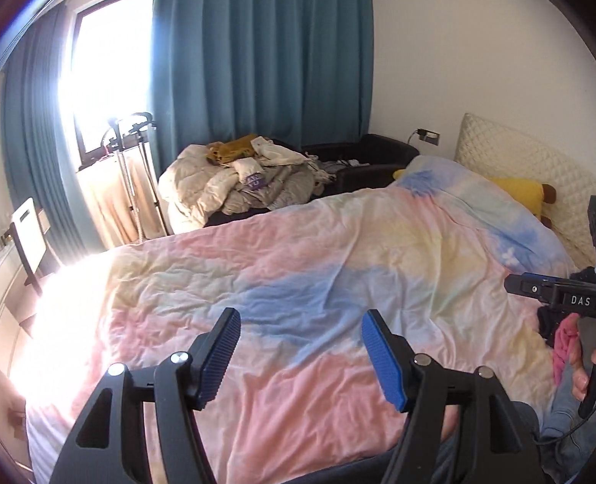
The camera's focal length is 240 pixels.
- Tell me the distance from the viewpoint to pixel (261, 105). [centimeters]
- 141cm
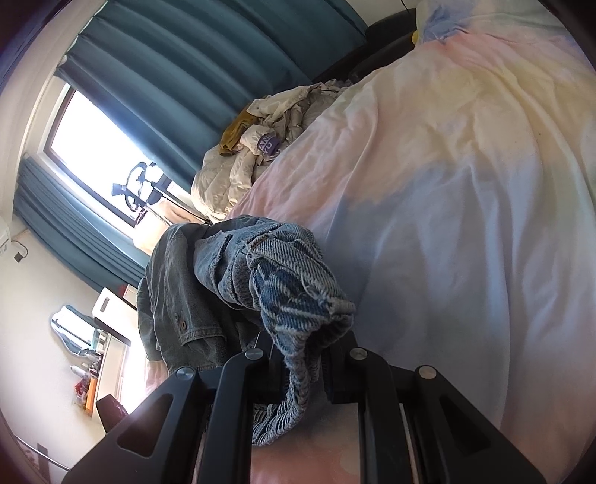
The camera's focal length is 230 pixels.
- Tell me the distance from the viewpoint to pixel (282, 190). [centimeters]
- 40cm
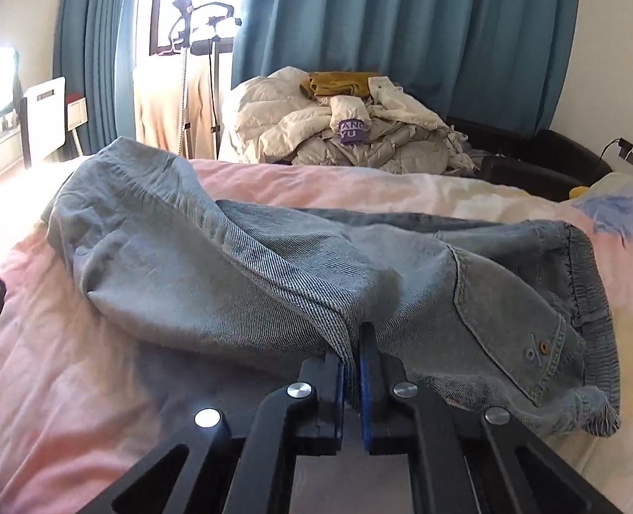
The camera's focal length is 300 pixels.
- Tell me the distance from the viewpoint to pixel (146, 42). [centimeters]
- 118cm
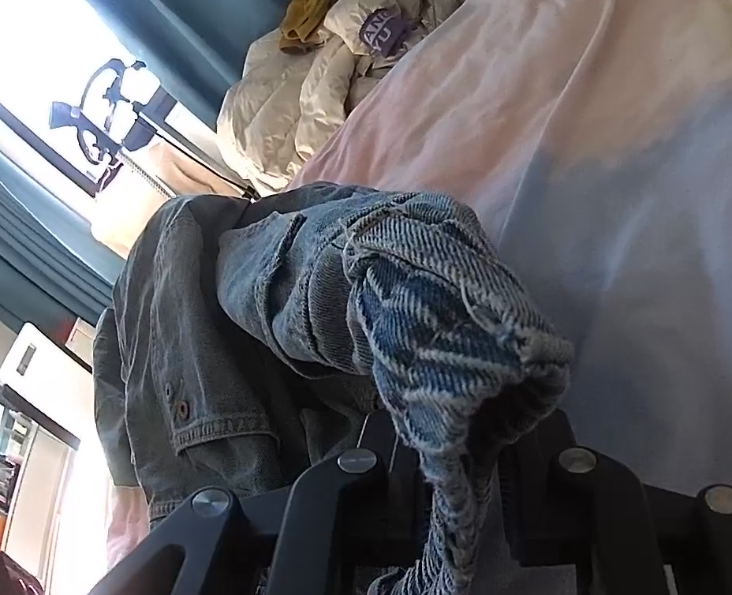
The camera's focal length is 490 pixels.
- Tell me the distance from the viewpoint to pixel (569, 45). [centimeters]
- 28cm
